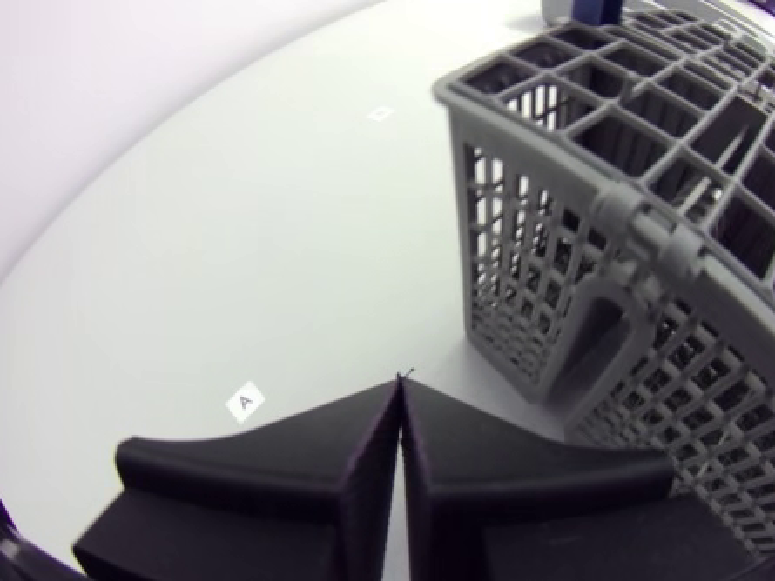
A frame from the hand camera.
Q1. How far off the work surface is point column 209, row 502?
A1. 122mm

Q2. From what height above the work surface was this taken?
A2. 163mm

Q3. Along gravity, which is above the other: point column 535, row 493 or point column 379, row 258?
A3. point column 535, row 493

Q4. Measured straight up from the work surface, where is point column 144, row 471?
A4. 126mm

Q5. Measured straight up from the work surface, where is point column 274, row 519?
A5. 120mm

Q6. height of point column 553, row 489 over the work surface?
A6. 120mm

